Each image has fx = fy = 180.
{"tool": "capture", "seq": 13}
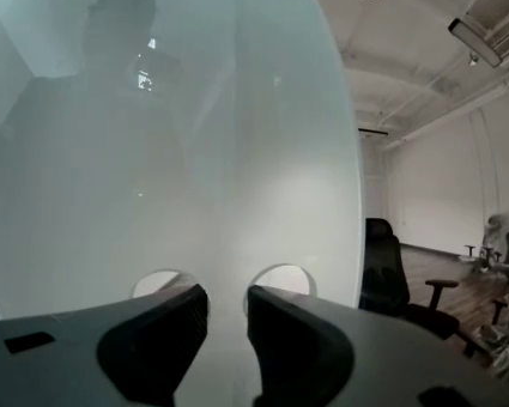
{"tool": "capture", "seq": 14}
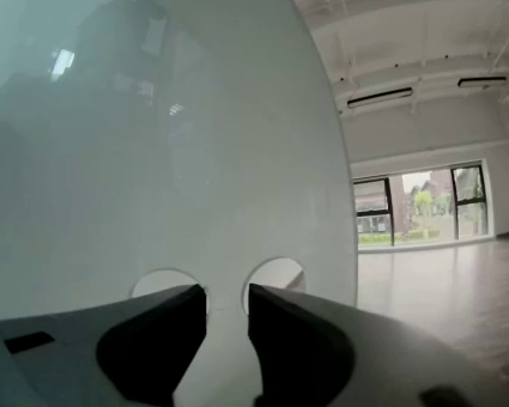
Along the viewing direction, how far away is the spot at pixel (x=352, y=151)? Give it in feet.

13.3 feet.

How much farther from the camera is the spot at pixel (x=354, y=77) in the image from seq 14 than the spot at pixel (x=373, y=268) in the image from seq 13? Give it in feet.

5.6 feet.

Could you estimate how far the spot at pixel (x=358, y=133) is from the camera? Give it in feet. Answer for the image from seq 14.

12.9 feet.

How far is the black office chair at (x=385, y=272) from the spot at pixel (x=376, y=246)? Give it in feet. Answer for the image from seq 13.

0.7 feet.

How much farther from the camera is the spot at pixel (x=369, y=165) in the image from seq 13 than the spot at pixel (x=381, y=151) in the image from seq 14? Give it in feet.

2.9 feet.

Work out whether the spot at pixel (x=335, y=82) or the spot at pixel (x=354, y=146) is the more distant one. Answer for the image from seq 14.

The spot at pixel (x=354, y=146).

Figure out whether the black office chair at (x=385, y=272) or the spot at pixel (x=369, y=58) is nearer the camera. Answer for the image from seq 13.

The black office chair at (x=385, y=272).

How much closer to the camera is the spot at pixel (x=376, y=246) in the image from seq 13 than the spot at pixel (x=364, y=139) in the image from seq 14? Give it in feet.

8.2 feet.

